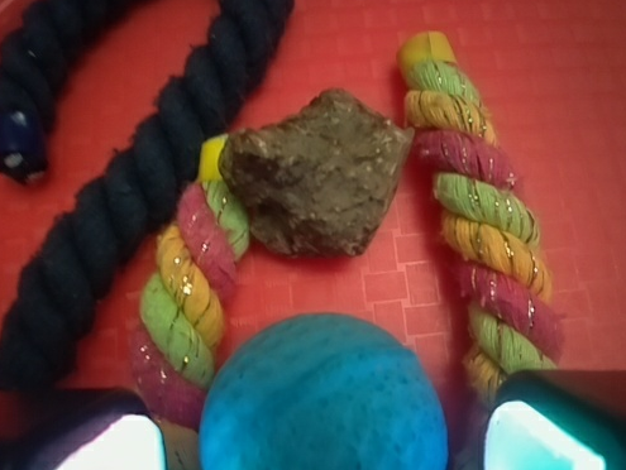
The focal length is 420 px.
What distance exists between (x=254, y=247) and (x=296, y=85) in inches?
1.77

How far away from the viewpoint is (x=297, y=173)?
80 millimetres

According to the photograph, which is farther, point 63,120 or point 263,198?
point 63,120

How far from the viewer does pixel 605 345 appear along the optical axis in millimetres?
93

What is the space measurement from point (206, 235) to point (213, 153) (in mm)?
18

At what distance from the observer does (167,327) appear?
0.082 m

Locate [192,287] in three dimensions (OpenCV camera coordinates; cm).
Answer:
(-2.5, 1.1, 8.4)

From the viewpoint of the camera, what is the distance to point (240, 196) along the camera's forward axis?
8.7cm

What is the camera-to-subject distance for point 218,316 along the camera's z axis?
0.087m

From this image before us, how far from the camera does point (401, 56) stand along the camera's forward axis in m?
0.102

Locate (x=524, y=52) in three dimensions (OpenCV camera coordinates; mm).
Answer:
(58, -50, 114)

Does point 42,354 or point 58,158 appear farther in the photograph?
point 58,158

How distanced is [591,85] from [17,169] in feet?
0.493

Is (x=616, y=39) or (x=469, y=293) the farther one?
(x=616, y=39)

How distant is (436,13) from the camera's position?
0.117 metres

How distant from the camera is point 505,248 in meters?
0.085

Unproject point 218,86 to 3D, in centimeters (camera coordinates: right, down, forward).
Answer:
(-2.2, -3.4, 9.7)

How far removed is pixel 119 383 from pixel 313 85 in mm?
89

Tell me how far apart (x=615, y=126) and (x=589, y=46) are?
0.083 ft

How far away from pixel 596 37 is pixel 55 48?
0.148m

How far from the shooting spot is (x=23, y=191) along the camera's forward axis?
107 millimetres
